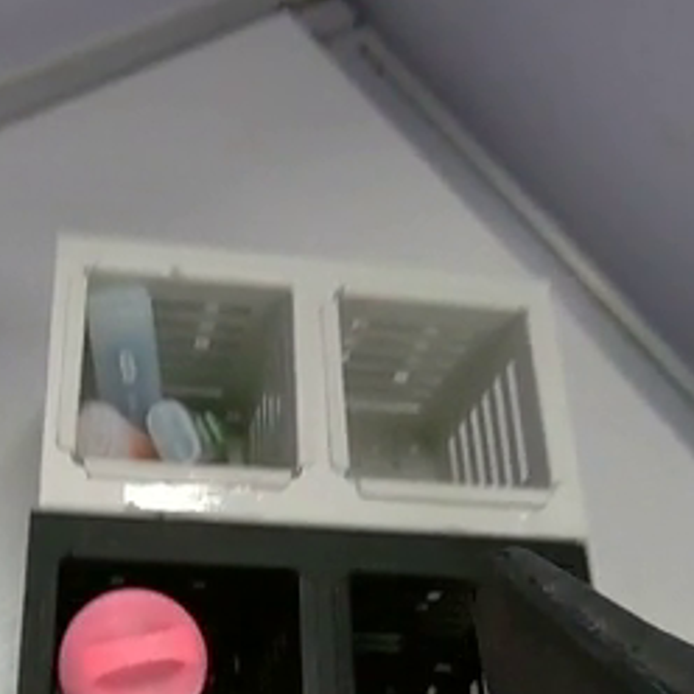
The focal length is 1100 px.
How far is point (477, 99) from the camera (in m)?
0.64
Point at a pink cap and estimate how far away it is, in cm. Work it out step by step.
Pixel: (135, 645)
Opposite edges: (60, 668), (205, 668)
Size in the image = 205 - 60 = 145 px
Physical size ≈ 4.0 cm
Depth = focal length · physical size / size in the image = 1100 · 4.0 / 145 = 30.3 cm
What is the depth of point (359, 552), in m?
0.35
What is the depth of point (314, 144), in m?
0.60
